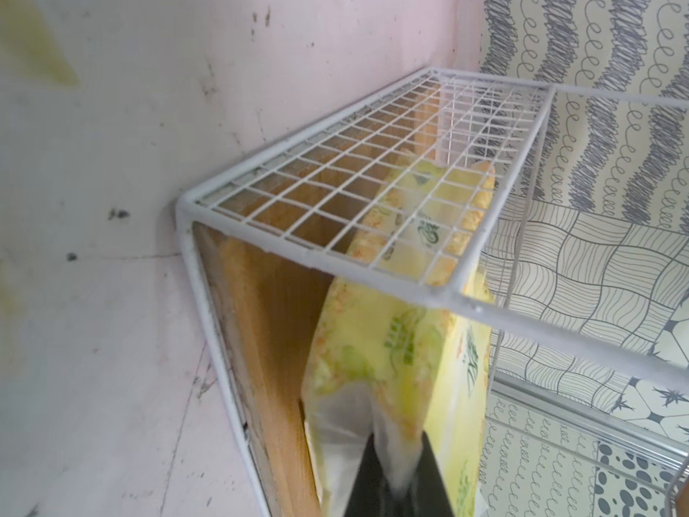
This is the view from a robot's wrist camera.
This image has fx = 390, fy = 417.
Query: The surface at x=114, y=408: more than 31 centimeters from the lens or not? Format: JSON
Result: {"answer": false}
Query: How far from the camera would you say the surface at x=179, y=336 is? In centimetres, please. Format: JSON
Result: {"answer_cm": 13.8}
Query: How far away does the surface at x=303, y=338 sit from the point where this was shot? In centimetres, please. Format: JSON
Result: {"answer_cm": 17.8}
